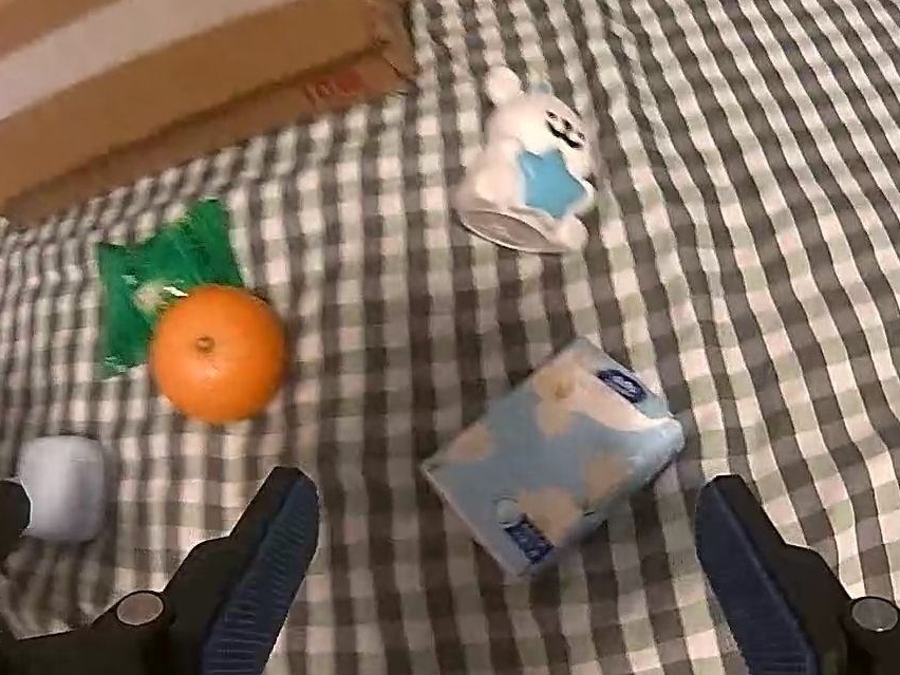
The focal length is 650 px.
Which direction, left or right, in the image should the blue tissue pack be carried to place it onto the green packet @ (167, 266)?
Left.

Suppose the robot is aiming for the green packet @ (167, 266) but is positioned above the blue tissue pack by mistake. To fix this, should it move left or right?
Left.

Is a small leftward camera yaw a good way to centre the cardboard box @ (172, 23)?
Yes.

